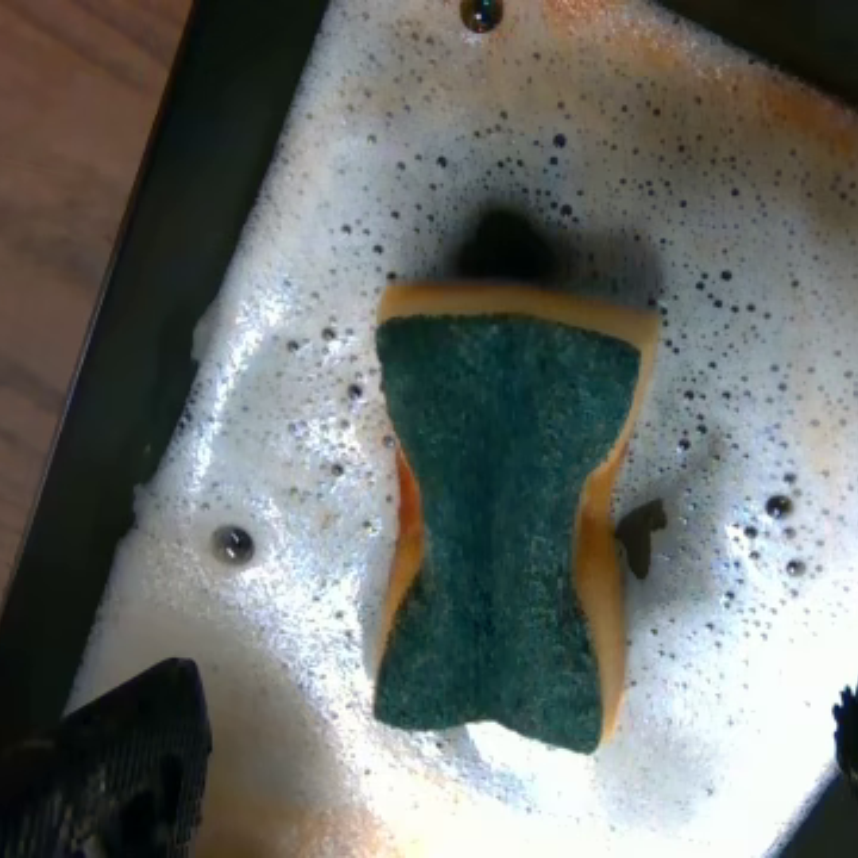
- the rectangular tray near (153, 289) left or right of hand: Left
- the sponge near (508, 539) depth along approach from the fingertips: 5.0 cm
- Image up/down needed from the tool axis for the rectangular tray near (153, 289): Up
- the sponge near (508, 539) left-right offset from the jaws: 0.2 cm left
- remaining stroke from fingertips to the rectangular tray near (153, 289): 8.0 cm
